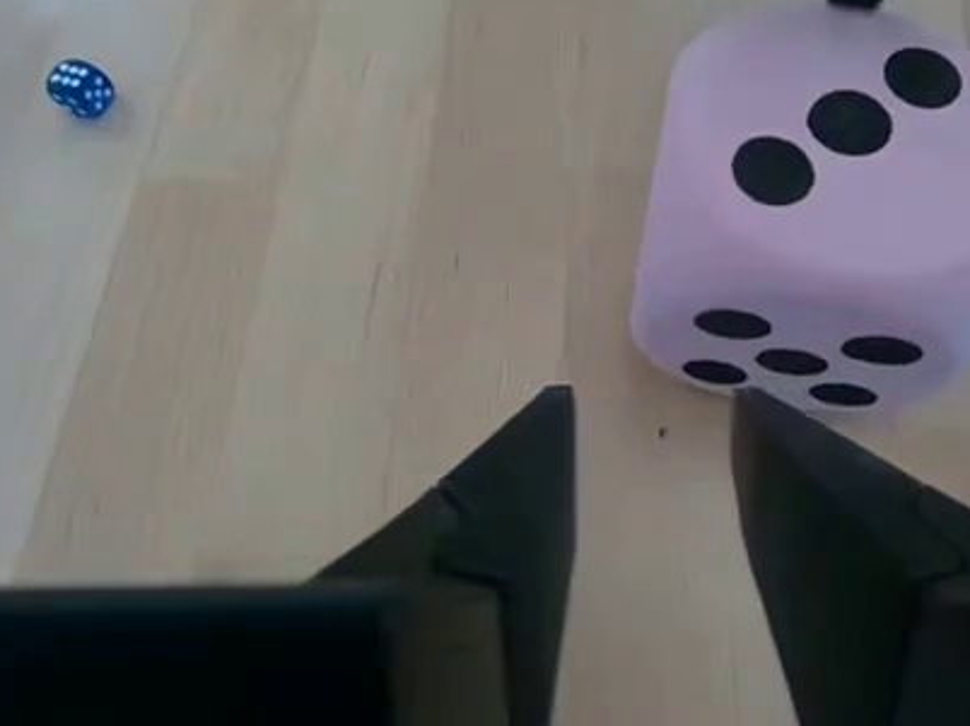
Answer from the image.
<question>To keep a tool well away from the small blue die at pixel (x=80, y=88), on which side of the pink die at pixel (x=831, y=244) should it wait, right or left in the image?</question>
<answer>right</answer>
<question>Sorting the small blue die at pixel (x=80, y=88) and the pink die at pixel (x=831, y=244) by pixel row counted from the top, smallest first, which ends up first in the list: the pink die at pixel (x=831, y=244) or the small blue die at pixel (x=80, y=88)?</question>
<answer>the small blue die</answer>
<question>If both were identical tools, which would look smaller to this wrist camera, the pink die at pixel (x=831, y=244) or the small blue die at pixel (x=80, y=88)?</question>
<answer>the small blue die</answer>
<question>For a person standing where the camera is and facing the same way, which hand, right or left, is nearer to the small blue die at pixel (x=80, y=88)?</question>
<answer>left</answer>
